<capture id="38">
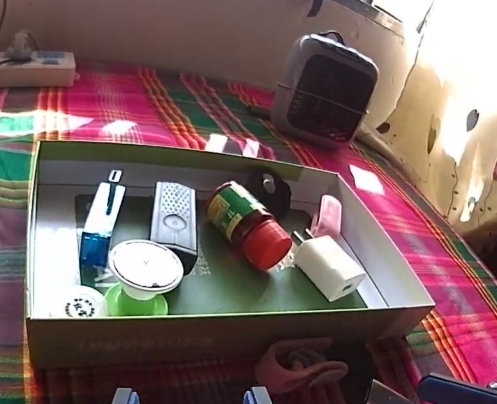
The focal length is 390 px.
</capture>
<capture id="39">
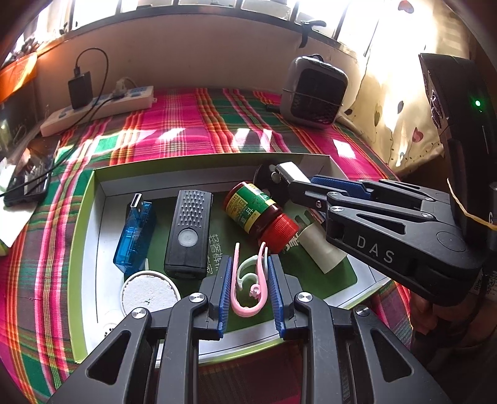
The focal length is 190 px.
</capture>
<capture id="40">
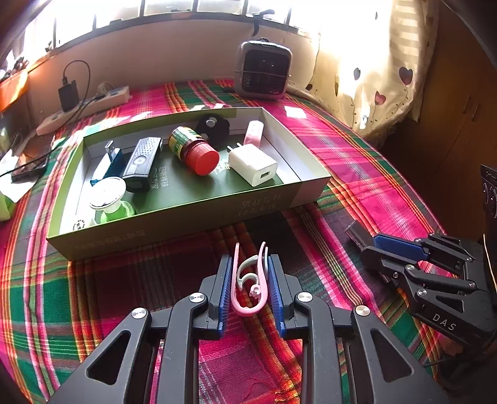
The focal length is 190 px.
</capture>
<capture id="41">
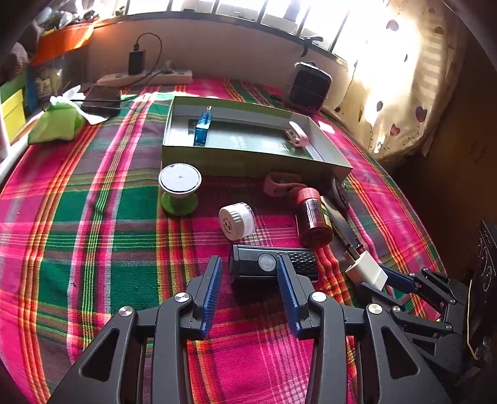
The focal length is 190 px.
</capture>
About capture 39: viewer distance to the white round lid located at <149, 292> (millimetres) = 81
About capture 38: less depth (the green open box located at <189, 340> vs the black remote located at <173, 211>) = green open box
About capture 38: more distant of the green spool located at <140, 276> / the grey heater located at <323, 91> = grey heater
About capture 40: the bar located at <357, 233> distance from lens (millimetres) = 152
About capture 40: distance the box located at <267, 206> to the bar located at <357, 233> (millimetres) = 86
